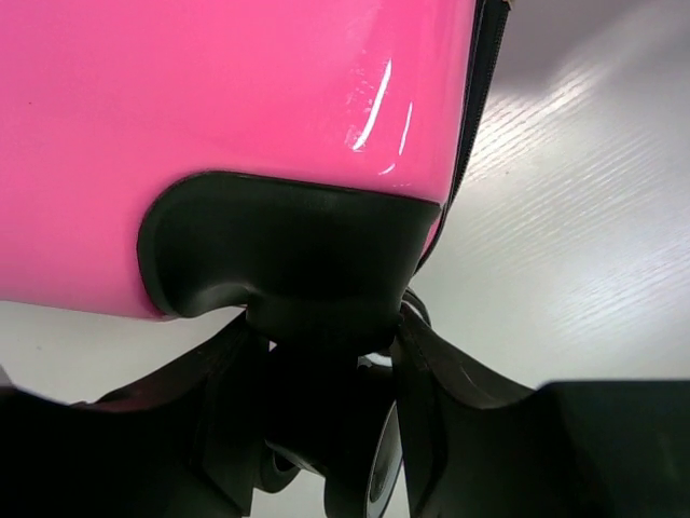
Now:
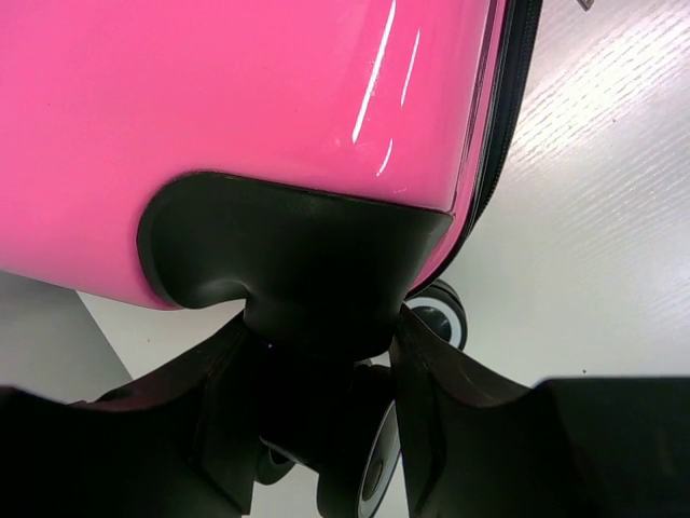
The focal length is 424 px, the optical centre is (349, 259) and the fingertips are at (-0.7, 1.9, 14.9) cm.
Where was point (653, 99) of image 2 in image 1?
[539, 159]
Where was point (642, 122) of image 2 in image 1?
[528, 177]
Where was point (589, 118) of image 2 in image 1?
[486, 167]
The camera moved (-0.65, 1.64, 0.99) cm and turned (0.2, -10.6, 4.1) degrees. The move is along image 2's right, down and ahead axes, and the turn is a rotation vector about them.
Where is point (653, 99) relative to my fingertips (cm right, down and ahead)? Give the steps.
Same point in image 1: (539, 159)
Lens distortion: small
Corrected for the turn = (539, 159) rotated by (-0.2, 10.6, -4.1) degrees = (634, 132)
Parallax in y = 132 − 99 = 33 px
Pixels from centre = 132 − 259 = -127 px
Depth = (focal length × move down − pixels from centre × move ahead) ÷ parallax = (424 × 1.64 − (-127) × 0.99) ÷ 33 = (695.36 − (-125.73)) ÷ 33 = 821.09 ÷ 33 = 24.9 cm
Right of the camera ≈ 18.2 cm
Down from the camera ≈ -9.5 cm
Offset = (right, down, depth) − fingertips = (18.2, -9.5, 24.9) − (-0.7, 1.9, 14.9) = (18.9, -11.4, 10.0) cm
Between the fingers? no
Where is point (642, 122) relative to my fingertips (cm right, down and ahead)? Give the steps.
Same point in image 1: (528, 177)
Lens distortion: small
Corrected for the turn = (528, 177) rotated by (-0.2, 10.6, -4.1) degrees = (622, 153)
Parallax in y = 153 − 122 = 31 px
Pixels from centre = 153 − 259 = -106 px
Depth = (focal length × move down − pixels from centre × move ahead) ÷ parallax = (424 × 1.64 − (-106) × 0.99) ÷ 31 = (695.36 − (-104.94)) ÷ 31 = 800.3 ÷ 31 = 25.8 cm
Right of the camera ≈ 18.1 cm
Down from the camera ≈ -8.4 cm
Offset = (right, down, depth) − fingertips = (18.1, -8.4, 25.8) − (-0.7, 1.9, 14.9) = (18.8, -10.3, 10.9) cm
Between the fingers? no
